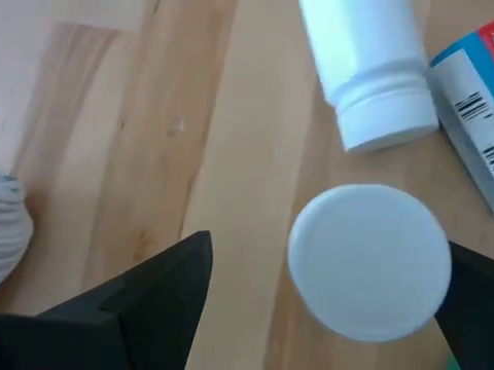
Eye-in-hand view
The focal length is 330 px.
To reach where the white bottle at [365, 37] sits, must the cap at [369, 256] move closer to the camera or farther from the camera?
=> farther
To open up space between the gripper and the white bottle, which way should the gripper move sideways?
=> left
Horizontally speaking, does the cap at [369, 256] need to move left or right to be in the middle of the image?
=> left
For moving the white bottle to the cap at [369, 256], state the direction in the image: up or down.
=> down
